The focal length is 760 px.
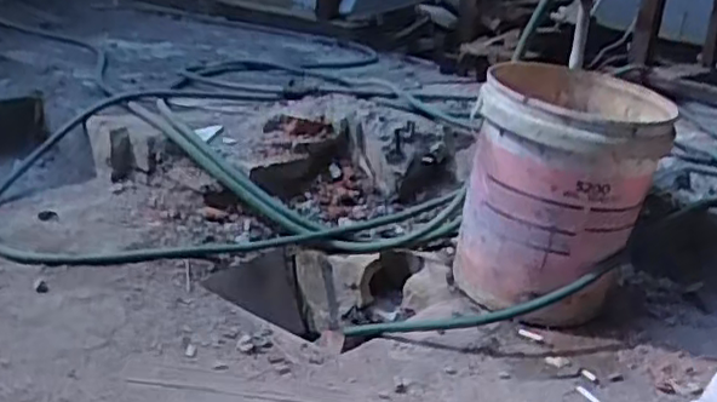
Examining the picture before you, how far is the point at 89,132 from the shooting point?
1.54 metres

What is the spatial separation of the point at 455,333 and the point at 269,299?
1.218ft

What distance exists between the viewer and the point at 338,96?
5.712ft

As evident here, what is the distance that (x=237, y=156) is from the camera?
1514 millimetres

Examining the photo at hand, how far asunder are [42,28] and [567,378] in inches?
81.45

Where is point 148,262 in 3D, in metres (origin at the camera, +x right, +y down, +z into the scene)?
(-0.343, 0.100, 1.239)

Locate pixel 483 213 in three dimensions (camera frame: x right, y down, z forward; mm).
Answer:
(203, 21, 1226)

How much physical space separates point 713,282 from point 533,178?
429mm

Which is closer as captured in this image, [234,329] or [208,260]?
[234,329]

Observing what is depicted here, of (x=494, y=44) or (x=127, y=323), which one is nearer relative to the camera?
(x=127, y=323)

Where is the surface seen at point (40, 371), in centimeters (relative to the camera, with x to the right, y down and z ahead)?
(-40.3, 21.6, 96.2)

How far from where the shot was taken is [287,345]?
1088 millimetres

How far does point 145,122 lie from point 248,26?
1.38m

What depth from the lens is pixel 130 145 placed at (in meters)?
1.49

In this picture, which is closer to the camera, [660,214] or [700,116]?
[660,214]

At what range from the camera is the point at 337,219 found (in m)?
1.49

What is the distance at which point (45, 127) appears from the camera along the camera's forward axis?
164.8 centimetres

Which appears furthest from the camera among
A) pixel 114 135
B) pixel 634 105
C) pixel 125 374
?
pixel 114 135

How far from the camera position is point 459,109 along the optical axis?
1720 millimetres

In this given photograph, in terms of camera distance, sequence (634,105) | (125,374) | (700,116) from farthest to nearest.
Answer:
(700,116), (634,105), (125,374)

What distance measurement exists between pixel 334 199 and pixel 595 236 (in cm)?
56.4

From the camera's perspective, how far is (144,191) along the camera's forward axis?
1458 mm

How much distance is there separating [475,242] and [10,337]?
0.70 m
